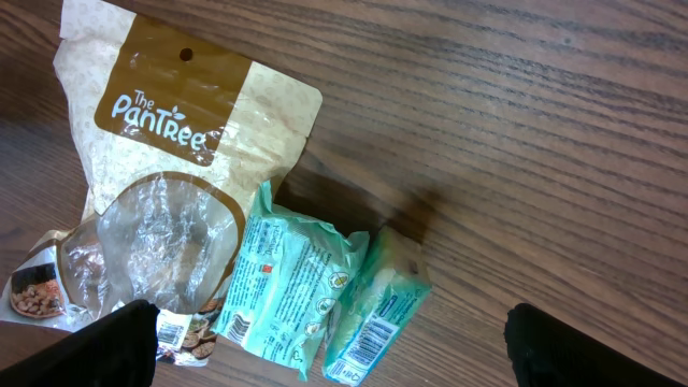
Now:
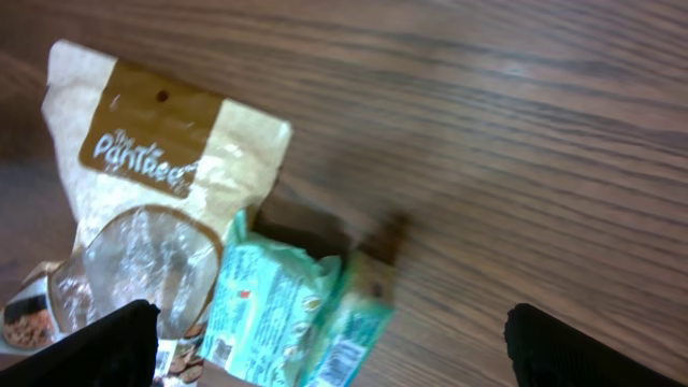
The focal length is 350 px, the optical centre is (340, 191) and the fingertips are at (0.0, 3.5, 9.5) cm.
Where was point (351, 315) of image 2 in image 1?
[387, 292]
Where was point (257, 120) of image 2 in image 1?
[286, 86]
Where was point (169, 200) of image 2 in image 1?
[190, 167]
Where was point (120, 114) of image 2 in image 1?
[140, 73]
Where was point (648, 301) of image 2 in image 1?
[686, 287]
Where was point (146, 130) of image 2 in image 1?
[168, 91]
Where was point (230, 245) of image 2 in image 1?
[254, 217]
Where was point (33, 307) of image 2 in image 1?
[41, 277]
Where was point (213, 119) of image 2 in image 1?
[240, 83]
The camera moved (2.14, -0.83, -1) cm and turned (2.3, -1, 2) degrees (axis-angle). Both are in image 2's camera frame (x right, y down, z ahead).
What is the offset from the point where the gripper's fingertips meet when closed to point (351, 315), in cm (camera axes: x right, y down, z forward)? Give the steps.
Same point in image 1: (387, 292)
Lens distortion: small
Corrected for the turn = (387, 292) rotated by (-2.3, 1, -2) degrees = (398, 306)
Shift in x = 398 - 351 = 47 px
Pixels from centre = 398 - 340 = 58 px
Depth = (focal length · move right - pixels from centre · move ahead) / shift = (350 · 2.14 - 58 · (-1)) / 47 = (749 - (-58)) / 47 = 807 / 47 = 17.2 cm
Right of the camera = (x - centre x) · depth / focal length = (351 - 340) · 17.2 / 350 = 0.5 cm
Down from the camera = (y - centre y) · depth / focal length = (315 - 191) · 17.2 / 350 = 6.1 cm
From the fingertips = (right, down, depth) - fingertips = (0.5, 6.1, 17.2) - (0.0, 3.5, 9.5) = (0.5, 2.6, 7.7) cm
Between the fingers? no
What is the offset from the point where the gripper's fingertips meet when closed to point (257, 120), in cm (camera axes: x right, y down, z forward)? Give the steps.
Same point in image 1: (286, 86)
Lens distortion: small
Corrected for the turn = (286, 86) rotated by (-2.3, 1, -2) degrees = (289, 103)
Shift in x = 289 - 257 = 32 px
Pixels from centre = 289 - 340 = -51 px
Depth = (focal length · move right - pixels from centre · move ahead) / shift = (350 · 2.14 - (-51) · (-1)) / 32 = (749 - 51) / 32 = 698 / 32 = 21.8 cm
Right of the camera = (x - centre x) · depth / focal length = (257 - 340) · 21.8 / 350 = -5.2 cm
Down from the camera = (y - centre y) · depth / focal length = (120 - 191) · 21.8 / 350 = -4.4 cm
From the fingertips = (right, down, depth) - fingertips = (-5.2, -4.4, 21.8) - (0.0, 3.5, 9.5) = (-5.2, -7.9, 12.3) cm
Between the fingers? no
